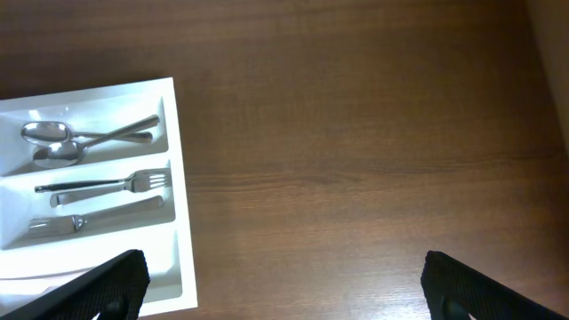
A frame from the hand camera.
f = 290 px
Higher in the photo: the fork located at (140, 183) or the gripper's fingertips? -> the fork located at (140, 183)
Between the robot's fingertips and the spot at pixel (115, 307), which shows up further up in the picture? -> the robot's fingertips
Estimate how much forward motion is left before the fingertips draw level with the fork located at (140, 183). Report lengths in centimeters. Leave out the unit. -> 32.2
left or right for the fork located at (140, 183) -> left
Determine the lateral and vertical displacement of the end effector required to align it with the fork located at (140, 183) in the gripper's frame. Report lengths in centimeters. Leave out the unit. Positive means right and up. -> (-22.4, -15.2)
